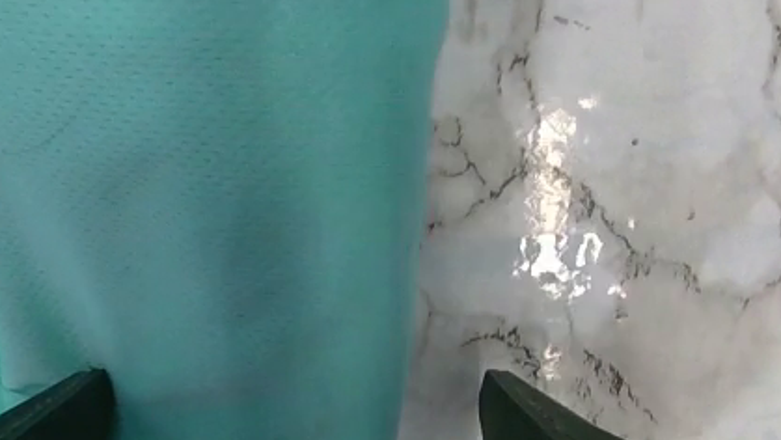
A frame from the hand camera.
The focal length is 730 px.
The forward offset of the fabric near 159,49 from the gripper's fingertips along the gripper's axis is 1.7 centimetres.
The fabric near 159,49 lies to the gripper's left.
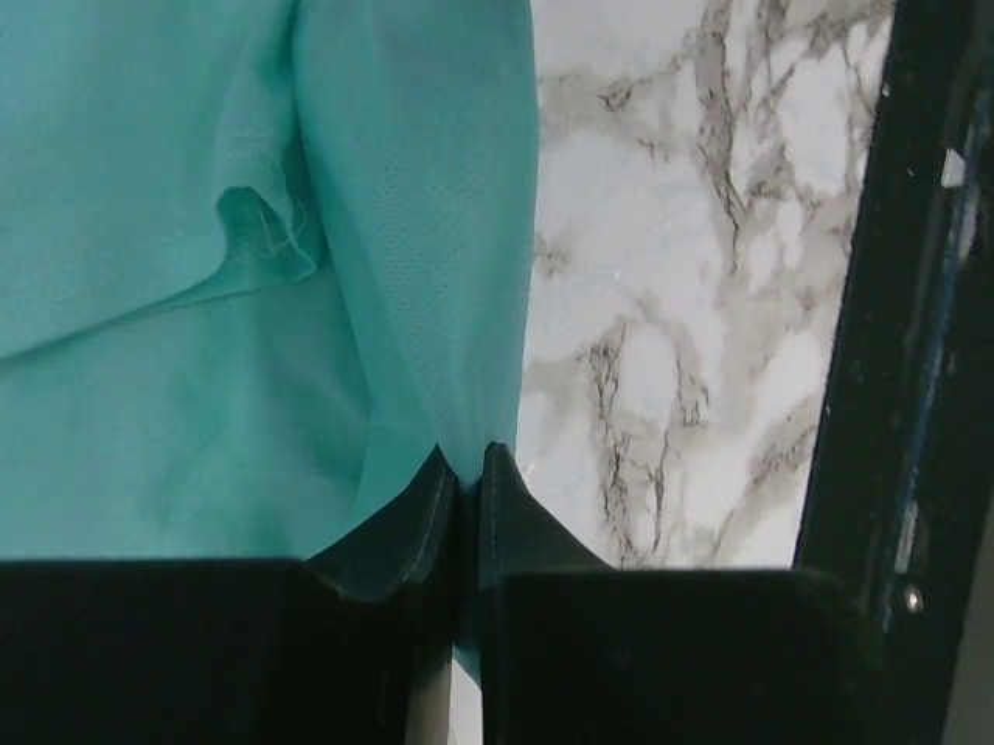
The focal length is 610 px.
The forward offset of the fabric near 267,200 from the gripper's fingertips along the gripper's axis is 5.8 centimetres.
The fabric lies to the gripper's left.
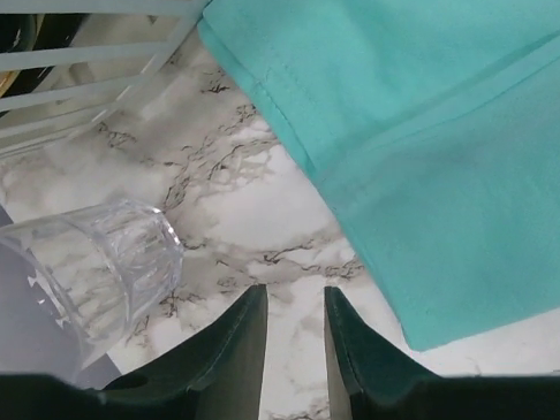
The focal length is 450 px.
The forward offset of the fabric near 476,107 from the gripper's fingertips along the gripper's axis is 7.5 centimetres.
The fabric lies to the gripper's right.
